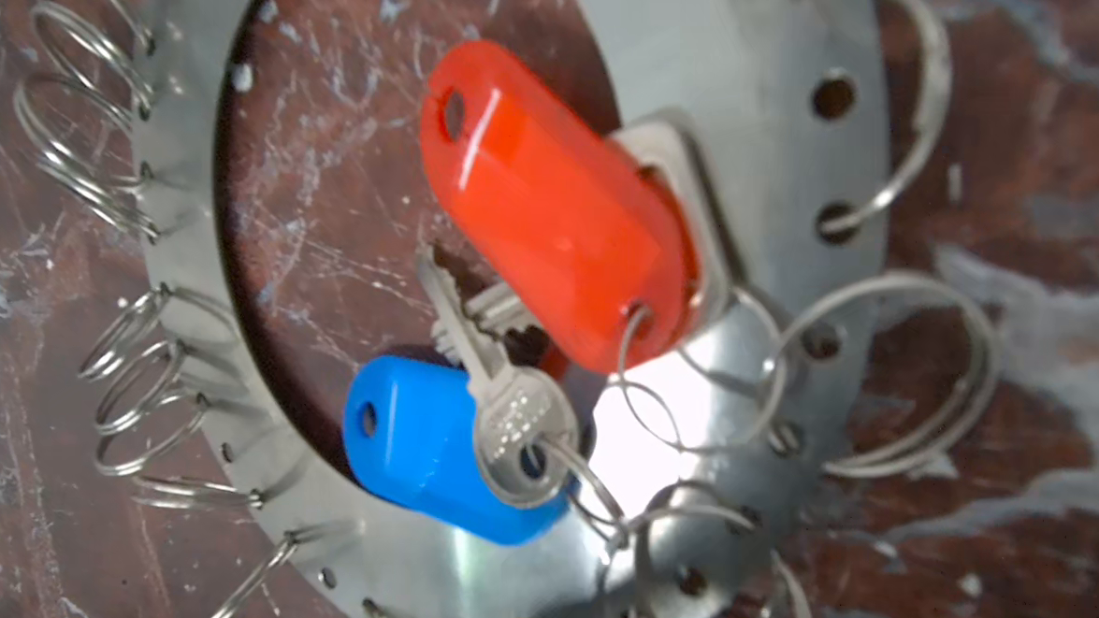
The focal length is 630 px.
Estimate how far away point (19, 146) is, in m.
0.154
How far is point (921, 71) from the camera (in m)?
0.067
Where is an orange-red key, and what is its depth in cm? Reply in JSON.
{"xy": [581, 233], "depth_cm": 7.4}
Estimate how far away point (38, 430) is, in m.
0.177
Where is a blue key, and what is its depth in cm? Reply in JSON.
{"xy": [406, 431], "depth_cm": 10.2}
